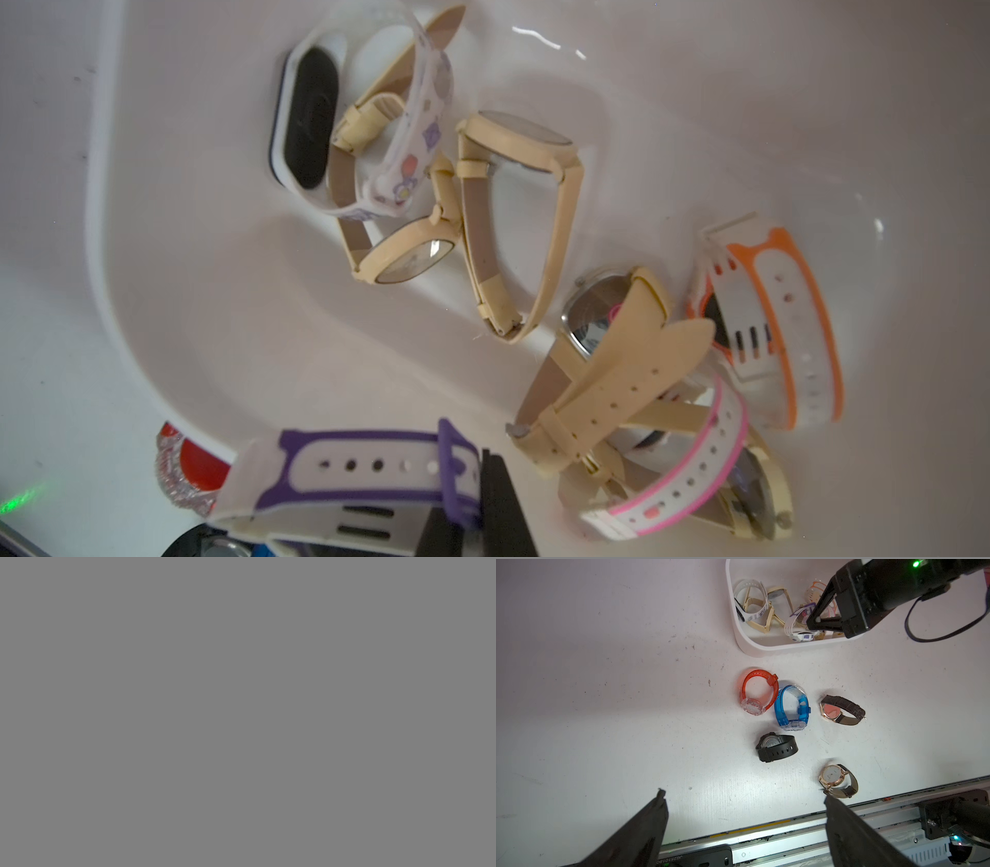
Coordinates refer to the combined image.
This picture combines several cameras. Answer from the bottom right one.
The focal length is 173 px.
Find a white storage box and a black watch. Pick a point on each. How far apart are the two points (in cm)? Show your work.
White storage box: pixel (763, 648), depth ~ 25.8 cm
Black watch: pixel (776, 746), depth ~ 25.5 cm
Gap across the image ~ 13.8 cm
Depth gap = 25.8 - 25.5 = 0.3 cm
Distance = sqrt(gap across the image**2 + depth gap**2) = sqrt(13.8**2 + 0.3**2) = 13.8 cm
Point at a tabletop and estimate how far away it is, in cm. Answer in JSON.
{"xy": [603, 692], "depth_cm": 26.2}
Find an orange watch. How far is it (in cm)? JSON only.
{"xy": [759, 692], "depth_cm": 31.4}
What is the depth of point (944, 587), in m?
0.15
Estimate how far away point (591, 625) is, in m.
0.27
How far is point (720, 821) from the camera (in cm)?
28.4
